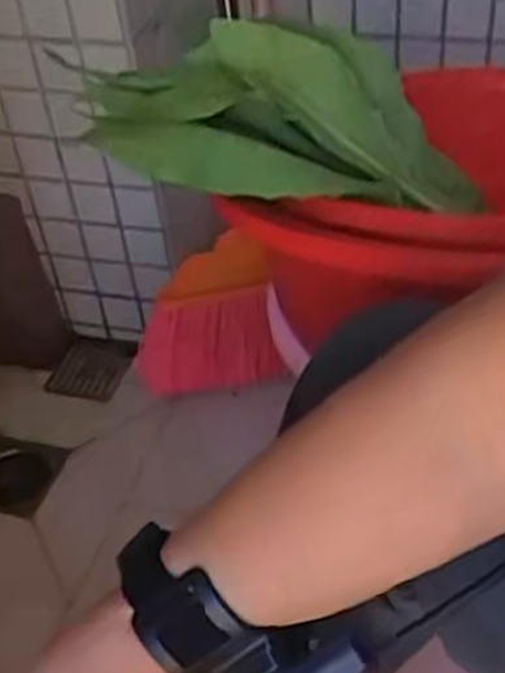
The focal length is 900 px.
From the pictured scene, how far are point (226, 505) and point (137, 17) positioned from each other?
0.65m

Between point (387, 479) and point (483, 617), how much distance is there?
108 mm

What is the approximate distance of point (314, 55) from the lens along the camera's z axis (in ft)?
1.84

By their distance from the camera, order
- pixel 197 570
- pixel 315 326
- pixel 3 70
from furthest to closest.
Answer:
pixel 3 70 → pixel 315 326 → pixel 197 570

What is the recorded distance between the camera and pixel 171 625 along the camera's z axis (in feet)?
1.06

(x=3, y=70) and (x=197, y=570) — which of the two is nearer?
(x=197, y=570)

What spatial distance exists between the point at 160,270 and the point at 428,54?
391 millimetres

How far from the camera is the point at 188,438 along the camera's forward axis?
0.97 m

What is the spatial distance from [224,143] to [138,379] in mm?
577

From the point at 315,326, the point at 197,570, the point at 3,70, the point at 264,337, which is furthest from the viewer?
the point at 264,337

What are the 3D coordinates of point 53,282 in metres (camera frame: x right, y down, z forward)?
(-0.237, -0.062, 1.082)

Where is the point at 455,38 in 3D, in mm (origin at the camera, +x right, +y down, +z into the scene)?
(227, -330, 1029)

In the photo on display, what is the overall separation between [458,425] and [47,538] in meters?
0.73

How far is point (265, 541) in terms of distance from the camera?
31.8 cm

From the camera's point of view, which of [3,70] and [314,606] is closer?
[314,606]

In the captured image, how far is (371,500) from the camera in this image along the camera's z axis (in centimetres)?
30.4

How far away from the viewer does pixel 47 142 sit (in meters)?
0.96

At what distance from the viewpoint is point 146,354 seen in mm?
1020

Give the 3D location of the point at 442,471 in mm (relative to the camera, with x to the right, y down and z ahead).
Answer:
(63, 45, 294)

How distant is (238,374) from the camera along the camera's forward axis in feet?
3.44

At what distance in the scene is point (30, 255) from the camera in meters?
1.06

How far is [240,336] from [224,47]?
20.37 inches
